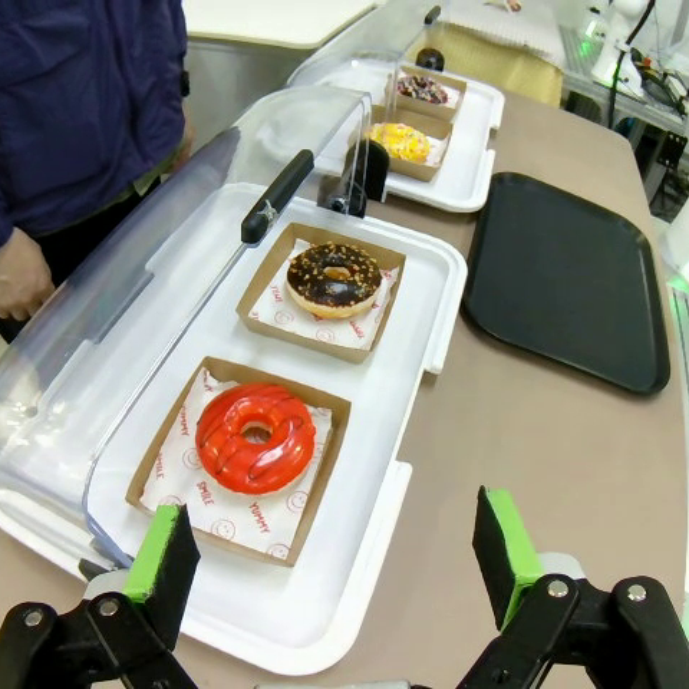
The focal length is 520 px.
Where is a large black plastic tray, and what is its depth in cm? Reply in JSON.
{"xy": [560, 286], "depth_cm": 56.4}
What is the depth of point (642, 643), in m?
0.069
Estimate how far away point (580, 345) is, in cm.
51.0
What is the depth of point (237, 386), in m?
0.409
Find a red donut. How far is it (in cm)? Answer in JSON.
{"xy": [251, 467], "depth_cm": 36.7}
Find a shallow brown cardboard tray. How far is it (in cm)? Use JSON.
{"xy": [223, 369], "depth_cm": 43.2}
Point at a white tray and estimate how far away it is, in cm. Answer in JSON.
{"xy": [289, 620], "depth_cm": 33.1}
